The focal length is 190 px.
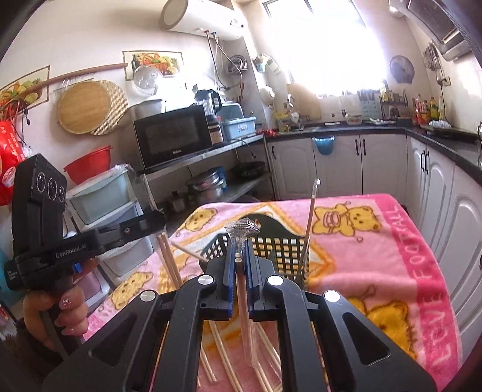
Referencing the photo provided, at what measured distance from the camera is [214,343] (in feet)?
0.79

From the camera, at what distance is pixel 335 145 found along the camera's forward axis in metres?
1.28

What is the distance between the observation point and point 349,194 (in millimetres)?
1381

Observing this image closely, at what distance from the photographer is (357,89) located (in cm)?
136.9

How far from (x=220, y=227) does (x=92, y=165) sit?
65.5 cm

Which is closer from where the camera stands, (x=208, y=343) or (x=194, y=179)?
(x=208, y=343)

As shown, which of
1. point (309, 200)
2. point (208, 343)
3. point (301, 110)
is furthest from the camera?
point (301, 110)

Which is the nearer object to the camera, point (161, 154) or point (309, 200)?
point (309, 200)

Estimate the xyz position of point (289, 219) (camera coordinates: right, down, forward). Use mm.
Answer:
(159, 67, 563)

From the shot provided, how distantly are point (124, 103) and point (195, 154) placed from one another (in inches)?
25.77

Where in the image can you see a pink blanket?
[377, 241]

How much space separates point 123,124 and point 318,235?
1098mm

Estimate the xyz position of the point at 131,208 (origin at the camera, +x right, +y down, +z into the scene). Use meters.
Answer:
(-0.523, 0.049, 0.784)

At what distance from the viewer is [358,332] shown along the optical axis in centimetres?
4.5

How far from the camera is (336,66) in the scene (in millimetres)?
1410

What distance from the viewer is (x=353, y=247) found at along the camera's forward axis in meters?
0.36

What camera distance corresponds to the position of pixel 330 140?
1.22m

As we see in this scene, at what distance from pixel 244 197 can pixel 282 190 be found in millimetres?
465
